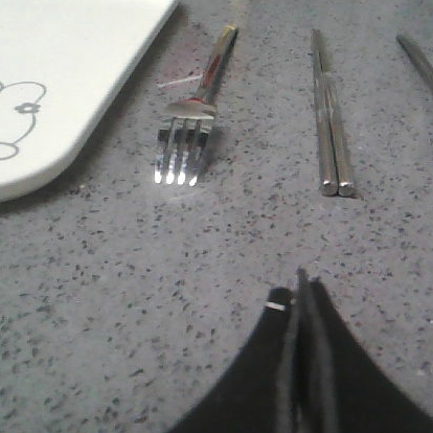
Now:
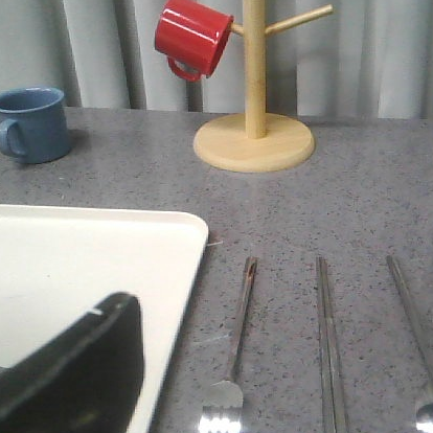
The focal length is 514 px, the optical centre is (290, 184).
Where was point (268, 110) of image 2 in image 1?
out of view
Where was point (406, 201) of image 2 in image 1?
out of view
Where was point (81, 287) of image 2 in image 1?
[14, 30]
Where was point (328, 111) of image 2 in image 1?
out of view
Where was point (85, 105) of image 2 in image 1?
out of view
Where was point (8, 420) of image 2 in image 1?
on the gripper
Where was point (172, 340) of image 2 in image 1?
[125, 67]
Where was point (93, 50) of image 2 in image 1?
out of view
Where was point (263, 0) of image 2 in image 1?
out of view
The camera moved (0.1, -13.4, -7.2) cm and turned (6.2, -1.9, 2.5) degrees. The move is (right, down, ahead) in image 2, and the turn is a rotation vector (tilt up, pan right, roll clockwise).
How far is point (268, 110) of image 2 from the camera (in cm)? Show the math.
In image 1: out of view, so can't triangulate
Depth by eye ≈ 74.0 cm
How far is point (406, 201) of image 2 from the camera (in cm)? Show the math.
In image 1: out of view, so can't triangulate
Depth by eye ≈ 53.2 cm
